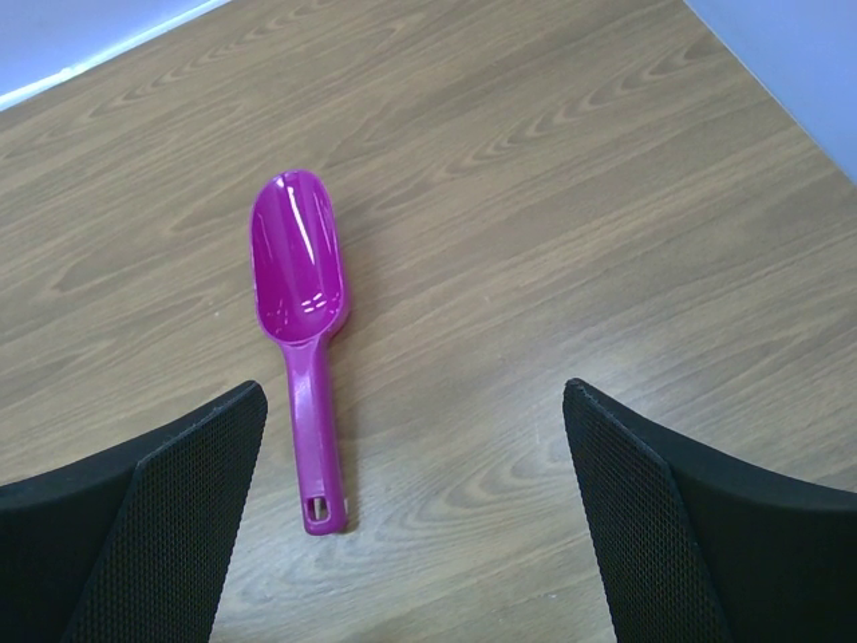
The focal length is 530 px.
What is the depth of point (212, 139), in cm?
44.9
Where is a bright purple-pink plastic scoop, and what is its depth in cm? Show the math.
Position in the image: (301, 294)
Opposite edges: (279, 176), (344, 525)
Span in pixels = sqrt((344 - 279)^2 + (525 - 176)^2) = 355 px
Real span ≈ 22.2 cm
Depth = focal length * real span / span in pixels = 530 * 22.2 / 355 = 33.1 cm
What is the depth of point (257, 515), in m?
0.327
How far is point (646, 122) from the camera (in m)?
0.374
